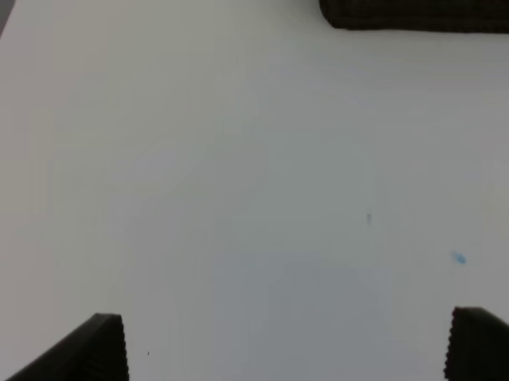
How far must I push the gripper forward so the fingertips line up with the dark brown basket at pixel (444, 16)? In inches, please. 15.8
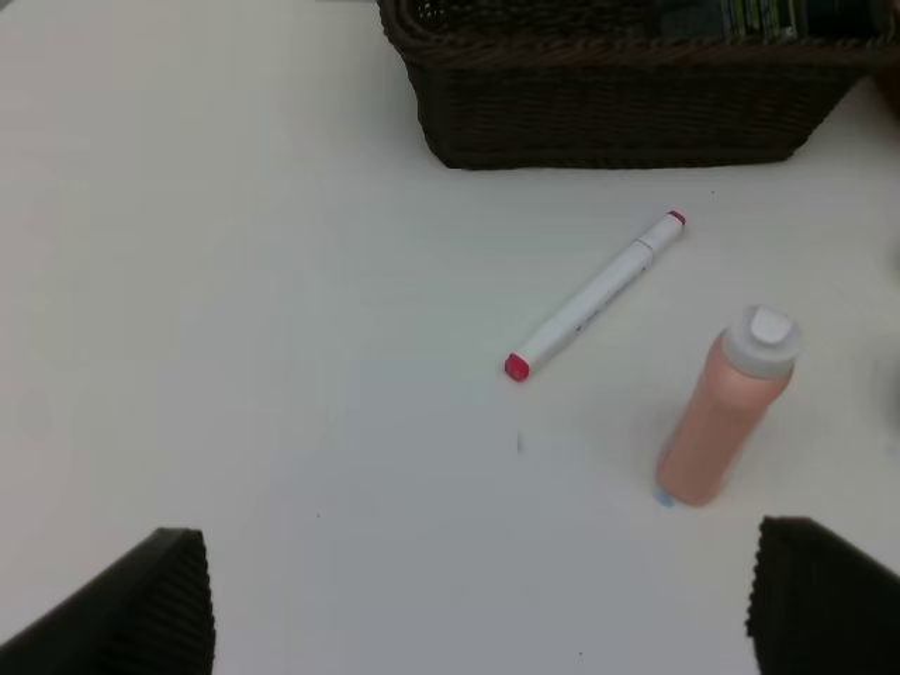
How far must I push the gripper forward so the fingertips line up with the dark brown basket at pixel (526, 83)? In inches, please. 14.2
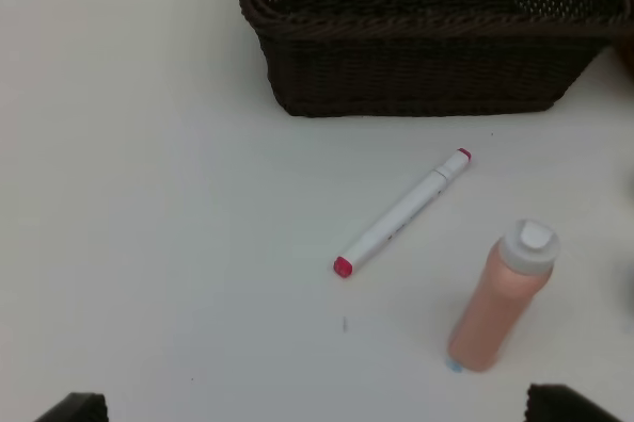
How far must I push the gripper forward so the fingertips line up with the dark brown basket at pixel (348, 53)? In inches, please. 14.1
